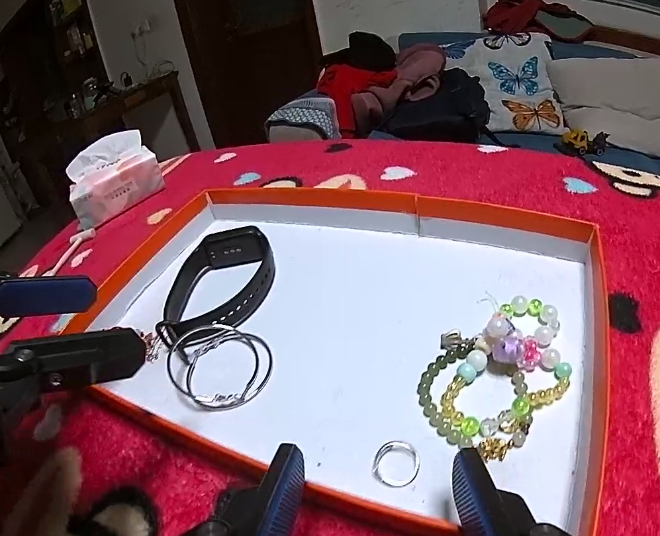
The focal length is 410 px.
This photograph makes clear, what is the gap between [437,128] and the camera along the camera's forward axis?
127.7cm

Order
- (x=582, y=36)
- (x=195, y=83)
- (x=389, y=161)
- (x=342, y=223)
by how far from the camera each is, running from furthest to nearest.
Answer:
(x=195, y=83) > (x=582, y=36) > (x=389, y=161) > (x=342, y=223)

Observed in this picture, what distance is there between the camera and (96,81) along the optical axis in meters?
2.25

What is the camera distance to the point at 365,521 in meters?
0.13

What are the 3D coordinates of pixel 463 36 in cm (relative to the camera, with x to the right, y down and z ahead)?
(52.6, -103.6, 149.4)

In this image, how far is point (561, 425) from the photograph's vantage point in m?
0.14

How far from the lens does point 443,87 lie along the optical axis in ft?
4.44

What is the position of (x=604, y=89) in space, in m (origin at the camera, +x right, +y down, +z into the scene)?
(1.021, -0.770, 1.225)

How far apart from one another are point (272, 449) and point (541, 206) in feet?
0.84

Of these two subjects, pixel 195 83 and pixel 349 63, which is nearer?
pixel 349 63

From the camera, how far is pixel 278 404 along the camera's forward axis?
0.18m

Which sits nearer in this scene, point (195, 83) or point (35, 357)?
point (35, 357)

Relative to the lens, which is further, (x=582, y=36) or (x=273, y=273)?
(x=582, y=36)

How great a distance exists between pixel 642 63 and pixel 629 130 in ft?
1.06

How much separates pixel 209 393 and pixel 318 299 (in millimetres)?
82

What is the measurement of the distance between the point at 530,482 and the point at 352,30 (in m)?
2.11

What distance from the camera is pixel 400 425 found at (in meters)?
0.16

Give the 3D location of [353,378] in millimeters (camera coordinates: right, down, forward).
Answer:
(11, 52, 187)

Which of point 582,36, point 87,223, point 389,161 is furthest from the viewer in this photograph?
point 582,36

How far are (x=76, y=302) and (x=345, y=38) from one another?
6.738 feet

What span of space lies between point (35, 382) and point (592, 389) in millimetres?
207

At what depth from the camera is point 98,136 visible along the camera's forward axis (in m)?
1.95

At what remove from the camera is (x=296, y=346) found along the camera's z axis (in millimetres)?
211
